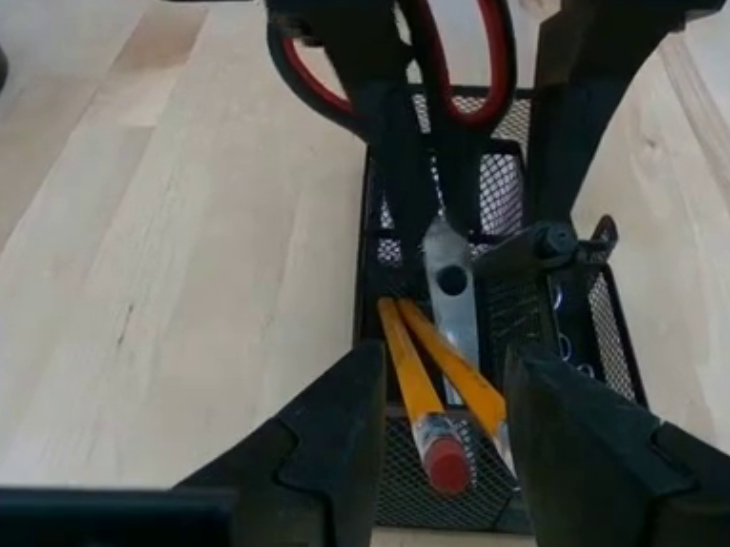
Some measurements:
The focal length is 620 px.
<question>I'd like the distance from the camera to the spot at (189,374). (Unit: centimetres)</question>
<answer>26.4</answer>
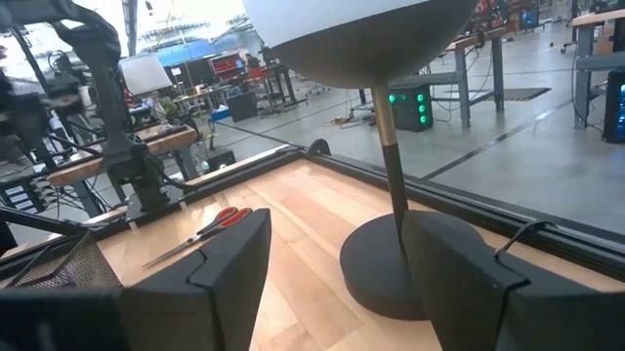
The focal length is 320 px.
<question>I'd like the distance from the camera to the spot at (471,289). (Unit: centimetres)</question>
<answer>7.3</answer>
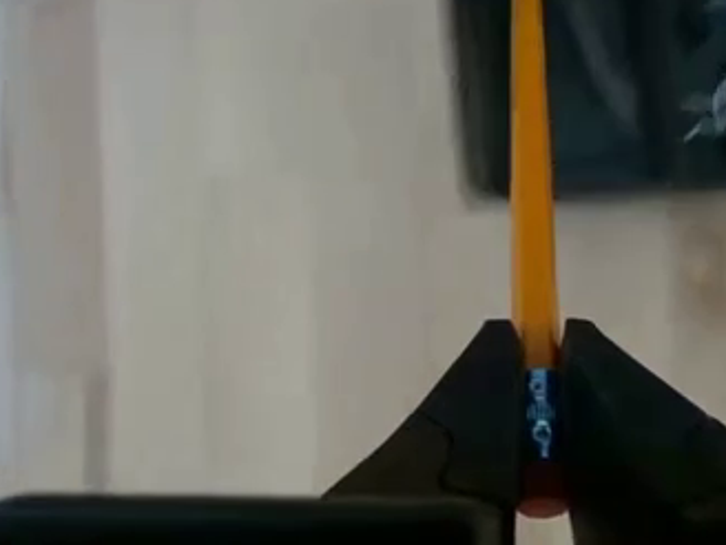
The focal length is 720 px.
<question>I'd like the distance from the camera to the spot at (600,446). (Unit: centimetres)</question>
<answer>7.3</answer>
